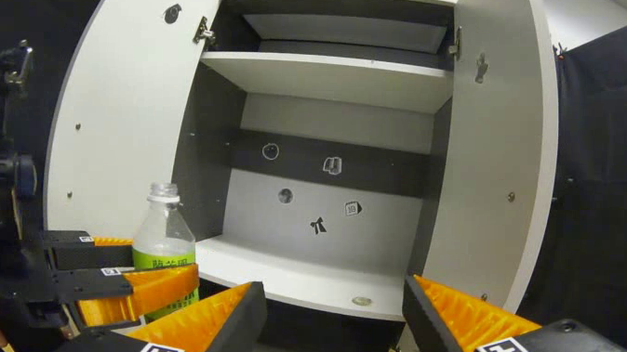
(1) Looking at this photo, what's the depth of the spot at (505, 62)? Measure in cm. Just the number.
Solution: 22.6
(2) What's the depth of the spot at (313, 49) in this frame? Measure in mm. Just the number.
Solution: 720
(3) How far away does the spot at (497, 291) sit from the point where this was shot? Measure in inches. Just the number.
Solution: 7.3
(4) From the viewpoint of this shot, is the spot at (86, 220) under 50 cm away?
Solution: Yes
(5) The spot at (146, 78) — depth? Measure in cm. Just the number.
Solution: 37.6
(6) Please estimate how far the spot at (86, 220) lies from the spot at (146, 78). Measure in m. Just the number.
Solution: 0.252
